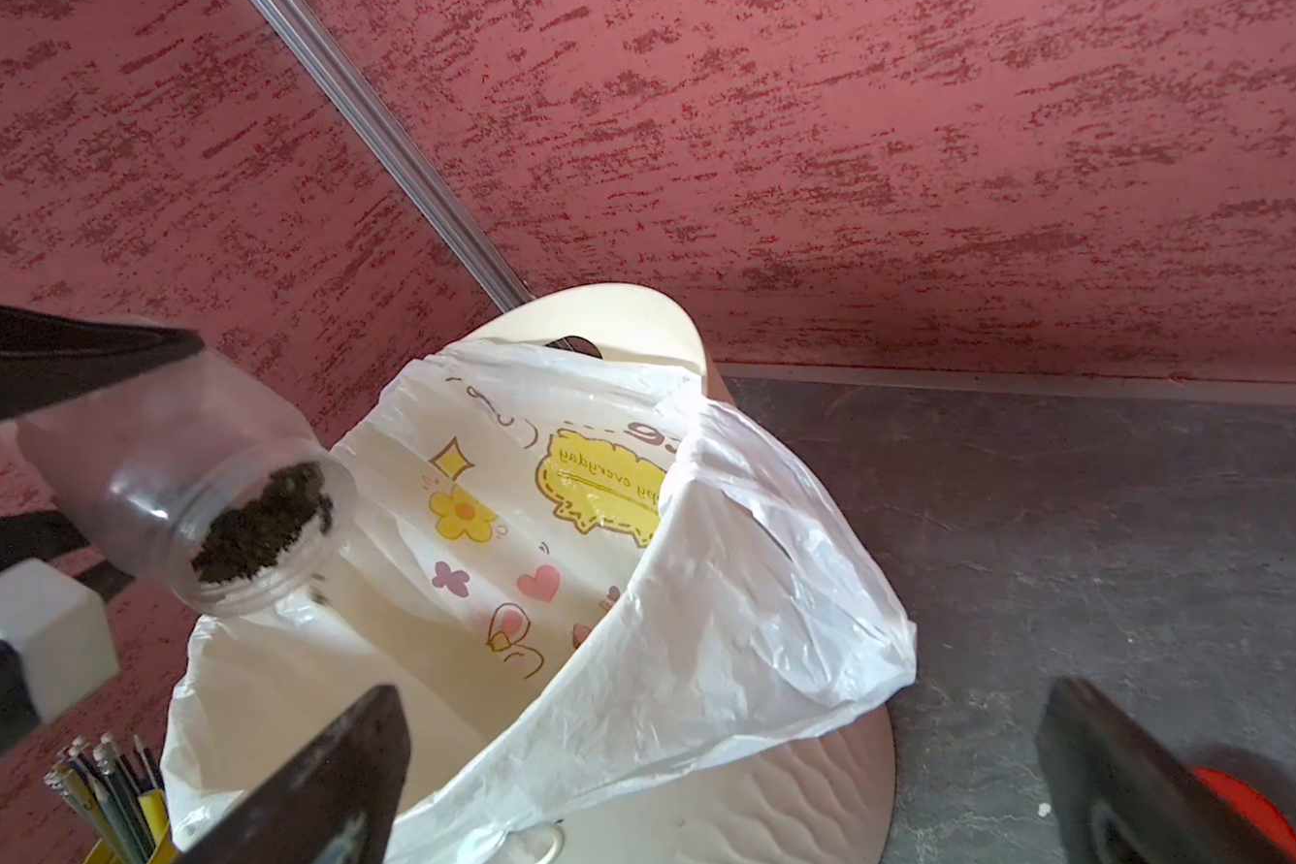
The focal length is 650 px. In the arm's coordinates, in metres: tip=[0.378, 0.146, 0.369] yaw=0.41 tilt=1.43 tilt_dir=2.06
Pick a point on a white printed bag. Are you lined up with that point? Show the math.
White printed bag: pixel (706, 555)
Going straight down, the gripper lands: below the image
Offset right in the image ≈ -0.038 m
Offset up in the image ≈ 0.086 m
Image right, in the arm's axes = (cos(yaw), sin(yaw)) = (cos(0.41), sin(0.41)) = (0.917, 0.399)
Image up, in the arm's axes = (-sin(yaw), cos(yaw)) = (-0.399, 0.917)
Move = offset right × image right + offset up × image up = -0.038 × (0.917, 0.399) + 0.086 × (-0.399, 0.917) = (-0.069, 0.064) m
Target = tip + move = (0.378, 0.146) + (-0.069, 0.064) = (0.309, 0.210) m
Length of the move = √((-0.069)² + 0.064²) = 0.094 m
Lined up (within 0.02 m)? 0.094 ≥ 0.02, so no
